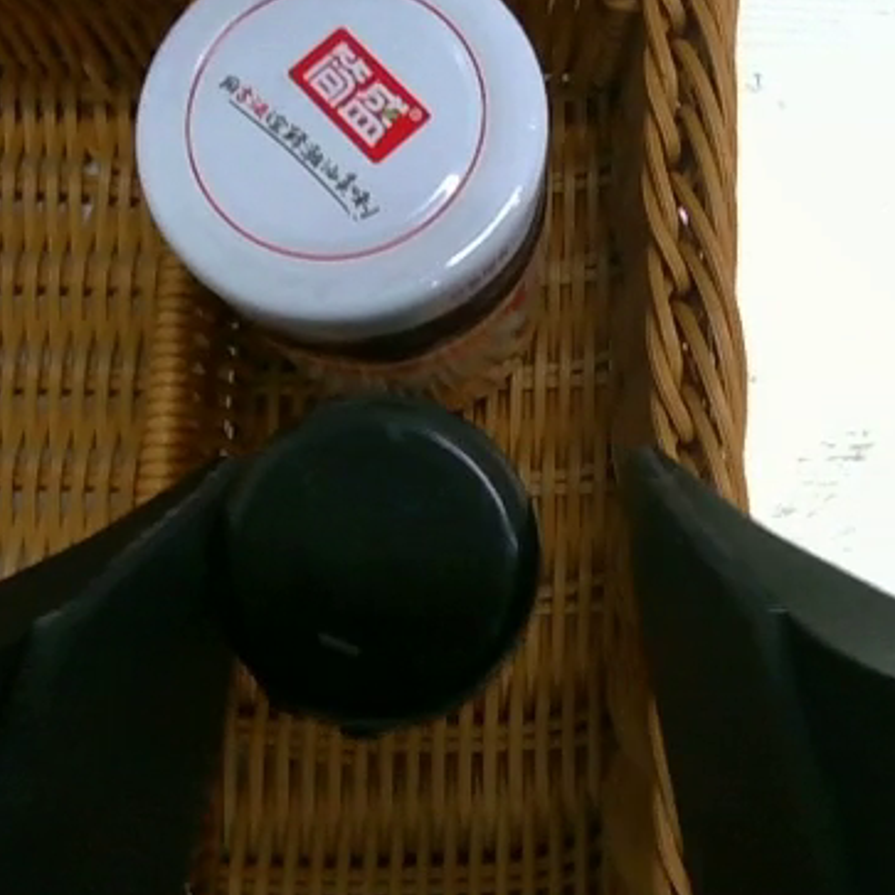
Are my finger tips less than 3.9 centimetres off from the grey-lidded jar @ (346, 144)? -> No
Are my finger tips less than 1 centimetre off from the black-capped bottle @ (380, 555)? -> No
